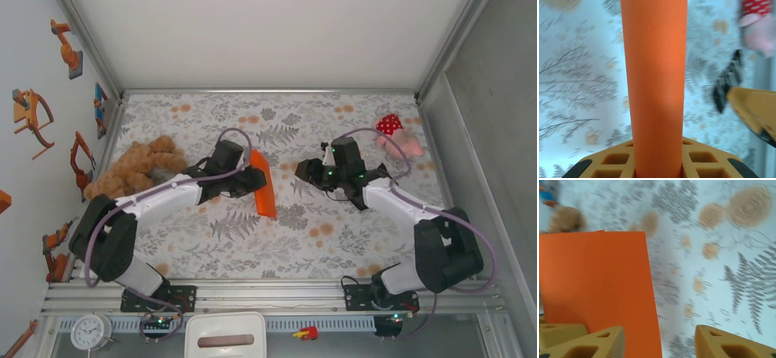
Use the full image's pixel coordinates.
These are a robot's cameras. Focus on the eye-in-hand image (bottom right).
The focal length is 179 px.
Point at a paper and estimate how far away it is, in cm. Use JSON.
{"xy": [595, 287], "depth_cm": 16.8}
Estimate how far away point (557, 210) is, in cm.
45.3
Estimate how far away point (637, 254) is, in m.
0.181
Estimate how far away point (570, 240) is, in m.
0.168
